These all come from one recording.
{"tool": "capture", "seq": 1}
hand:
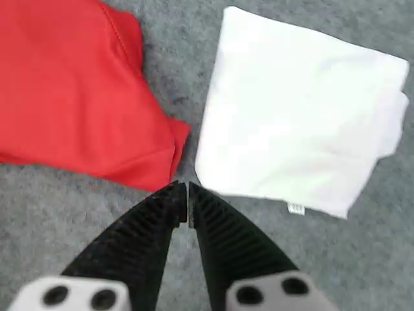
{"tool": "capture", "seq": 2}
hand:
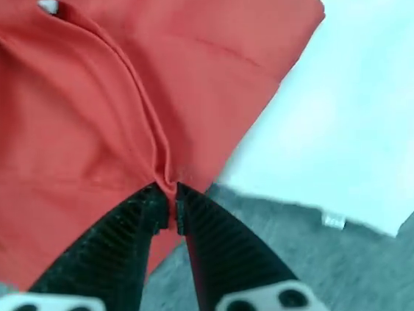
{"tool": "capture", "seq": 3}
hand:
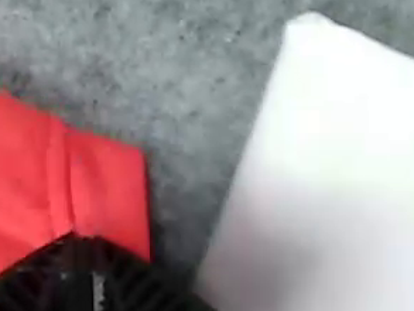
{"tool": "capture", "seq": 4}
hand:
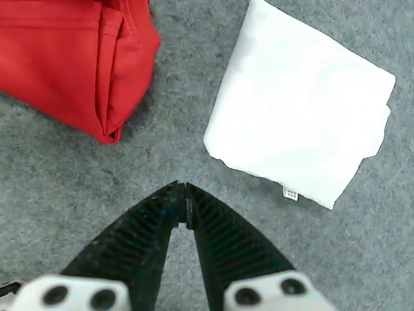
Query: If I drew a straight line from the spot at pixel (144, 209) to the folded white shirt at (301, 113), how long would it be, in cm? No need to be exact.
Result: 19cm
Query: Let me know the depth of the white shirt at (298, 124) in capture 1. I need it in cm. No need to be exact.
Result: 24cm
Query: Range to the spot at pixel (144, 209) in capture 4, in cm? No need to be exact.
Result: 11cm
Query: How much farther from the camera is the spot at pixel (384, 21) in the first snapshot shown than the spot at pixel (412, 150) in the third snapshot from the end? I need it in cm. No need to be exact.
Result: 5cm
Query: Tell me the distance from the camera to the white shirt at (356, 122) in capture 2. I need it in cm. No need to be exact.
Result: 20cm
